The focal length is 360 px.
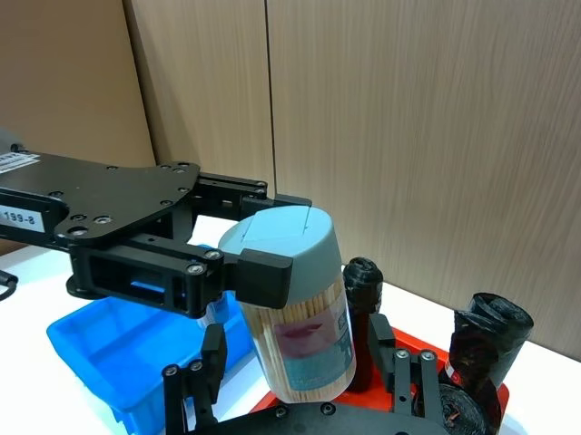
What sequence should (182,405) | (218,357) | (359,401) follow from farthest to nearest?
1. (359,401)
2. (218,357)
3. (182,405)

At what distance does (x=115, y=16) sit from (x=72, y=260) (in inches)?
32.81

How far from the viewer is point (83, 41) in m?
0.72

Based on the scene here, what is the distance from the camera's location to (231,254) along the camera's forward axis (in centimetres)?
13.1

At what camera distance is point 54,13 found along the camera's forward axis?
2.206 feet

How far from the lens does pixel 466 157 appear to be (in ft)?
1.44

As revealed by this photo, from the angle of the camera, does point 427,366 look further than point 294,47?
No

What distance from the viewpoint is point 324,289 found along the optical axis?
0.460 feet

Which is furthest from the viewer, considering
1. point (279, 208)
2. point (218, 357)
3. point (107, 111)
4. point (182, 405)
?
point (107, 111)

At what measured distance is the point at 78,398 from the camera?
41.6cm

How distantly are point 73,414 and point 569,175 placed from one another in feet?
1.98

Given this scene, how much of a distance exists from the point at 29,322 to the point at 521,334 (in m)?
0.63

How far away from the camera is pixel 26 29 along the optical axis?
2.124ft

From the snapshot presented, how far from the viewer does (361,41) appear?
474 millimetres

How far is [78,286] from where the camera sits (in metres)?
0.12

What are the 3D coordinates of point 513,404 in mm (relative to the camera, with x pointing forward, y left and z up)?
(393, -249, -208)

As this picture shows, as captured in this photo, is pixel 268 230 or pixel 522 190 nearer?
pixel 268 230

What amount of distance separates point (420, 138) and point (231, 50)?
370mm

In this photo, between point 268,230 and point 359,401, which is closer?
point 268,230

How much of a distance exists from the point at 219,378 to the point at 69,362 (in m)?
0.32

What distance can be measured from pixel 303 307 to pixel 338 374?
4.5 cm

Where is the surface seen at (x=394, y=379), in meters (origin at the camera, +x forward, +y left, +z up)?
(0.129, -0.038, -0.059)

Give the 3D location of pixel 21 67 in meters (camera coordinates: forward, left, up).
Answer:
(0.655, 0.494, 0.279)
